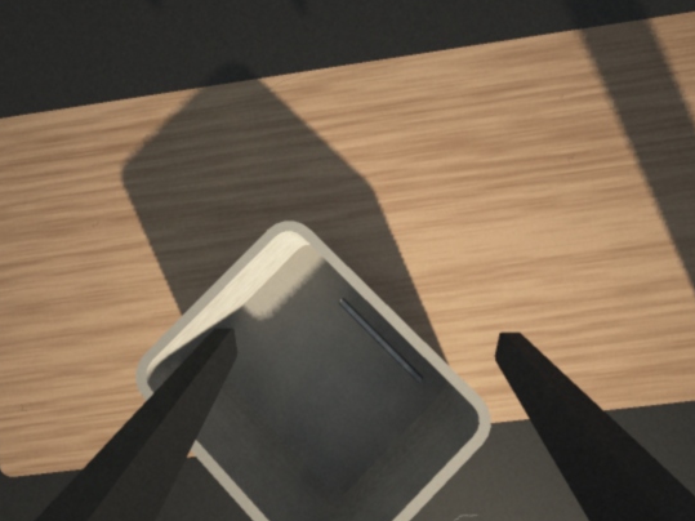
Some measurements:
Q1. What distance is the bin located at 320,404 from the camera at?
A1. 220 millimetres

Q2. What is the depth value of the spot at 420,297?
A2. 225 millimetres

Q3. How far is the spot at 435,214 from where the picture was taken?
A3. 229 millimetres

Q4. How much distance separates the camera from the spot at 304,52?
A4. 243 millimetres

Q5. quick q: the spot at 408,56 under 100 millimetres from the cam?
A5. no

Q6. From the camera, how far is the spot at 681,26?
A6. 229 millimetres

